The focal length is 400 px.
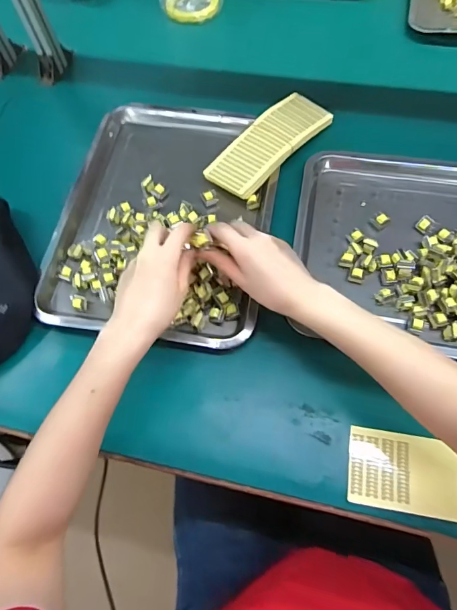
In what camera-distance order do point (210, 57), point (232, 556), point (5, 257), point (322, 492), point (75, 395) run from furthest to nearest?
point (210, 57), point (232, 556), point (5, 257), point (322, 492), point (75, 395)

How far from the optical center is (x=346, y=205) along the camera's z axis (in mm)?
558

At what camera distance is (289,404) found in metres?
0.455

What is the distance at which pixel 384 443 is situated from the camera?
0.426m

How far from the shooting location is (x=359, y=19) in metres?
0.930

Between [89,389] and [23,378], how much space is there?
0.610ft

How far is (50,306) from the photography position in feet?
1.654

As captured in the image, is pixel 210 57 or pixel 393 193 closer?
pixel 393 193

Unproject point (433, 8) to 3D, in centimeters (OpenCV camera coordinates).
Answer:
(37.5, -54.3, 73.3)

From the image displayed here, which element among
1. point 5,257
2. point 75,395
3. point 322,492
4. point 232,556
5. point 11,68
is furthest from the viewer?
point 11,68

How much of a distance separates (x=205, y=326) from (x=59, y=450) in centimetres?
21.2

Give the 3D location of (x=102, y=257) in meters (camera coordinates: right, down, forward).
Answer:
(-0.160, -0.061, 0.508)

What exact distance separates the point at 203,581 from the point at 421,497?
33.2cm

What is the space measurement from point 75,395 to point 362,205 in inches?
17.33

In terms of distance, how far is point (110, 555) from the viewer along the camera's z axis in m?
0.688

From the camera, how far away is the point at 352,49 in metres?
0.960

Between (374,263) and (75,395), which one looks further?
(374,263)

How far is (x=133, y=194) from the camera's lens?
58.6 centimetres

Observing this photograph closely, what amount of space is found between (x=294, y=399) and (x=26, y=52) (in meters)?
0.792

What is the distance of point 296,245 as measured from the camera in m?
0.514

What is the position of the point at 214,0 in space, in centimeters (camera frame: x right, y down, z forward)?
(-2.7, -57.0, 74.9)

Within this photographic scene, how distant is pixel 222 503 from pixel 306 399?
230 millimetres

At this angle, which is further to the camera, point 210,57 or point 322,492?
point 210,57
